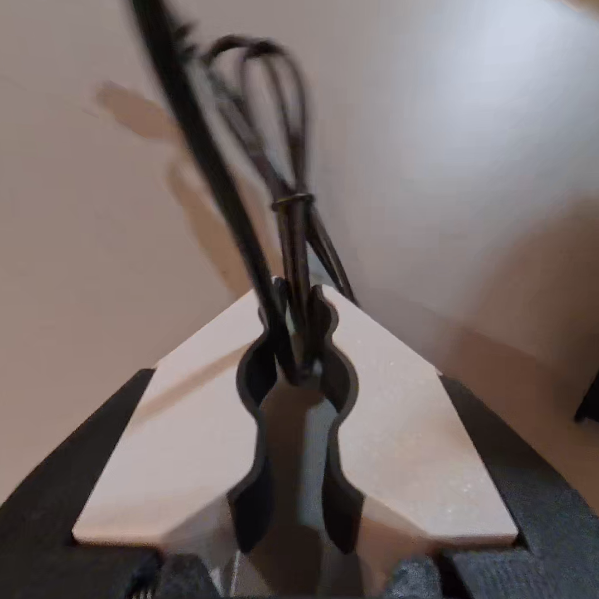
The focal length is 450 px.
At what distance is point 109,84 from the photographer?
0.194 metres

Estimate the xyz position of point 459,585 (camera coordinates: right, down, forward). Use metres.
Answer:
(0.021, 0.039, 0.057)

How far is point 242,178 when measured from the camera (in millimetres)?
182

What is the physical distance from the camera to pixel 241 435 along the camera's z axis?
0.257 ft

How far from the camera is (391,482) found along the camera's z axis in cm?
7.0

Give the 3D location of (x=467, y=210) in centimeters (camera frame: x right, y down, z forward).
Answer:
(6.7, -3.4, 18.2)

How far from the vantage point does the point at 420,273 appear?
172mm

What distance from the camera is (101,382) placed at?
152mm

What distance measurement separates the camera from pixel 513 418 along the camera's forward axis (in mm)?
154

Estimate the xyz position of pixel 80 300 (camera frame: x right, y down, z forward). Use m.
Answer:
(-0.078, 0.002, 0.162)

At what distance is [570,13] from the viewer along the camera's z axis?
0.220 meters

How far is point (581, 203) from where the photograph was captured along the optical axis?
18.5cm
